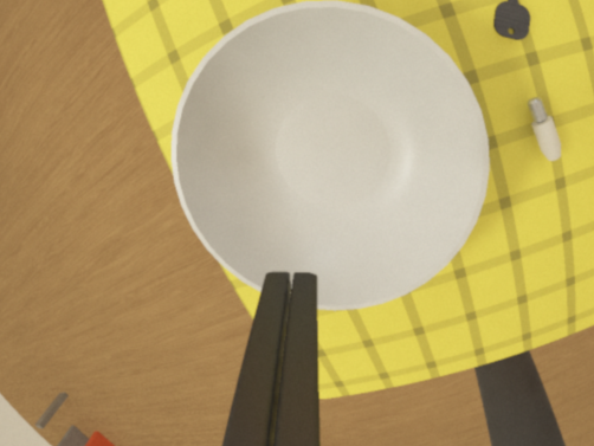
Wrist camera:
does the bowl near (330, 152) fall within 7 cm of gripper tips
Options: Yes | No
No
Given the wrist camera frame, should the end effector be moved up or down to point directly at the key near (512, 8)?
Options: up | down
up
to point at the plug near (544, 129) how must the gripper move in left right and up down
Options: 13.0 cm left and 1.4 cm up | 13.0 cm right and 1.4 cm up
13.0 cm right and 1.4 cm up
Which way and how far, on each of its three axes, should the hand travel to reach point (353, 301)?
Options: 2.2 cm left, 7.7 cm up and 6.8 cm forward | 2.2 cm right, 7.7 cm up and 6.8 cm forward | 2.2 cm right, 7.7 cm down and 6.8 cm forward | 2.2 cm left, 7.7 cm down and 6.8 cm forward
2.2 cm right, 7.7 cm down and 6.8 cm forward
